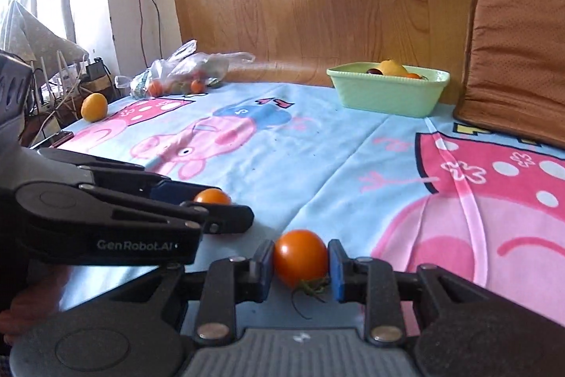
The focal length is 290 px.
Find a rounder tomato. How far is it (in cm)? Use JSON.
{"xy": [301, 256], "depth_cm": 12.7}
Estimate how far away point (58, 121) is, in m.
0.613
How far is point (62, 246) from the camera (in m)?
0.078
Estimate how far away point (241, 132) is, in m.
0.350
